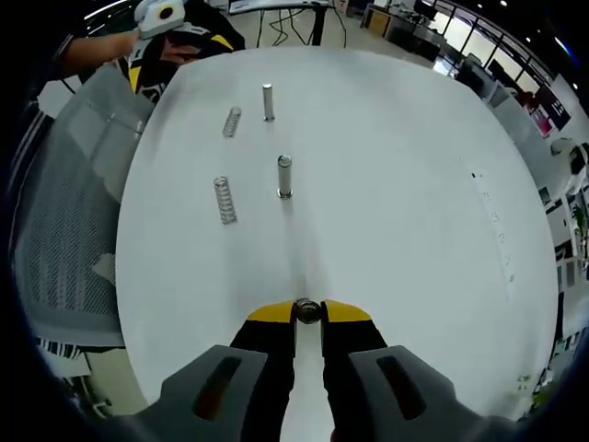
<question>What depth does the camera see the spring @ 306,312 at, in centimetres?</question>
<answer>11.5 centimetres.</answer>
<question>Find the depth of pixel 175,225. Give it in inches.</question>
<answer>7.2 inches.</answer>
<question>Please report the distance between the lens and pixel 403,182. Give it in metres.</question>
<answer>0.228 metres.</answer>
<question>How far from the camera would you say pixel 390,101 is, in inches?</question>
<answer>12.0 inches.</answer>
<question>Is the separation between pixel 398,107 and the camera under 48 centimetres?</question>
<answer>Yes.</answer>
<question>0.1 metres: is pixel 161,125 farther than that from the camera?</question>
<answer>Yes.</answer>
